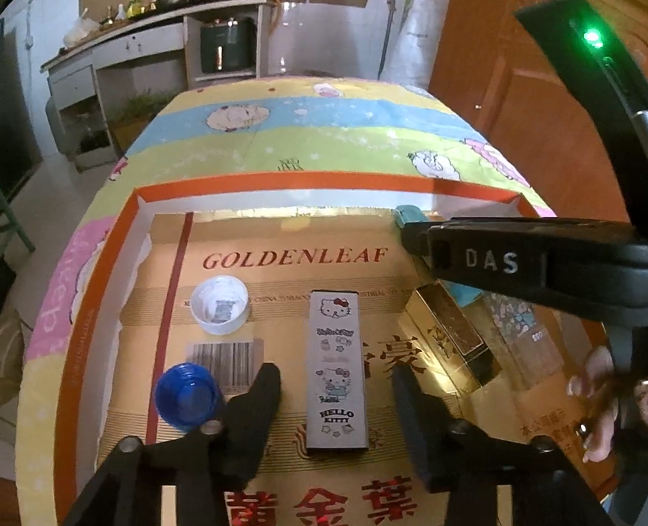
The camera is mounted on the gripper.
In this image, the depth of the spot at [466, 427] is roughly 0.07 metres.
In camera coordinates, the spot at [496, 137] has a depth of 0.49 metres.
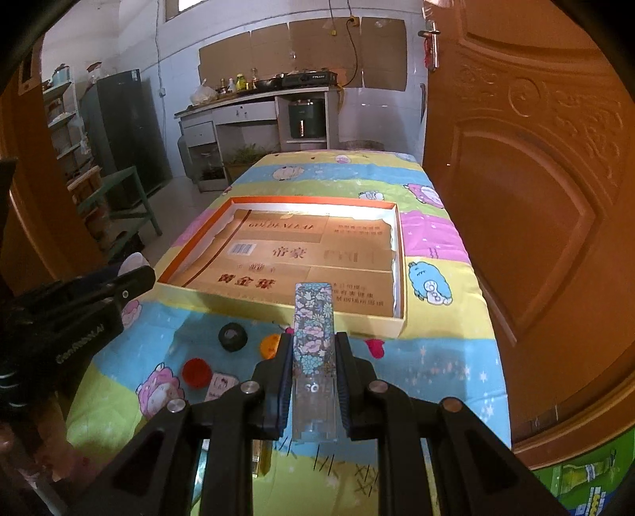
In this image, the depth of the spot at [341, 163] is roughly 0.61 metres.
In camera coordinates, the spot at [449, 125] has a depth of 0.54 metres.
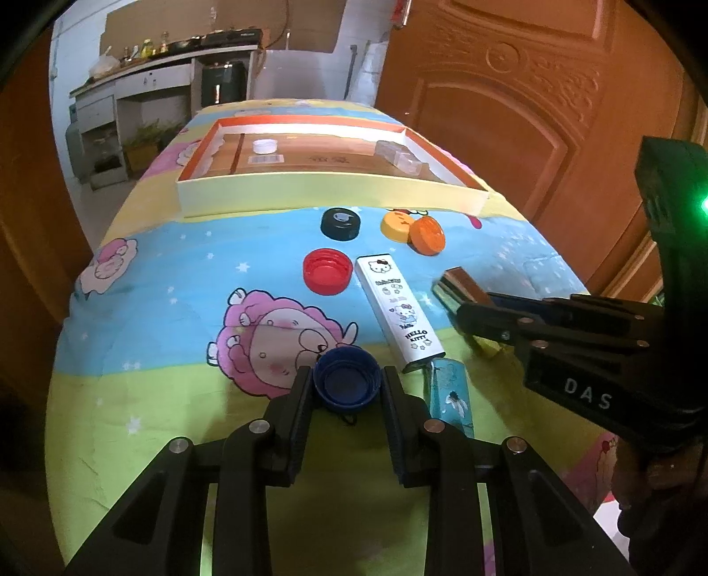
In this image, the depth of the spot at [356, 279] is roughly 0.18 metres.
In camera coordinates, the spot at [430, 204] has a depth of 0.25 metres.
